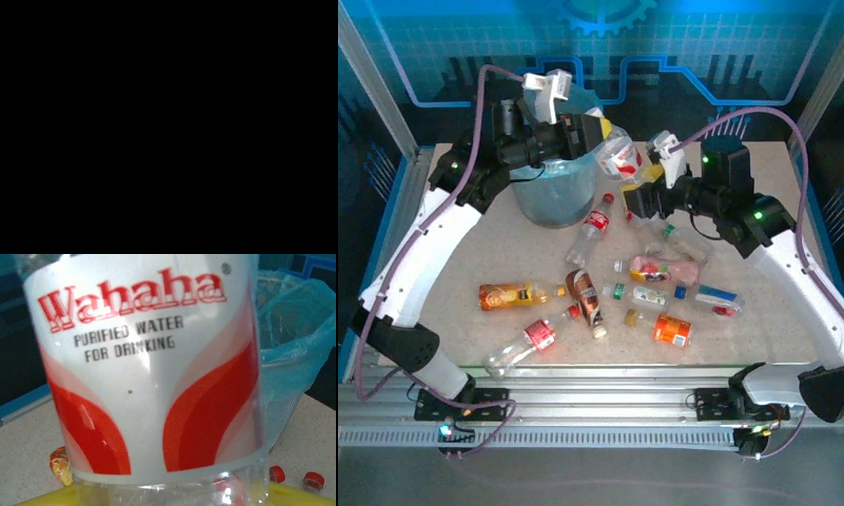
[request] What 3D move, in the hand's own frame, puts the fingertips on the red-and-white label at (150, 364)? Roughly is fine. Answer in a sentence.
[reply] It's 6 millimetres to the left, 57 millimetres up and 20 millimetres back.
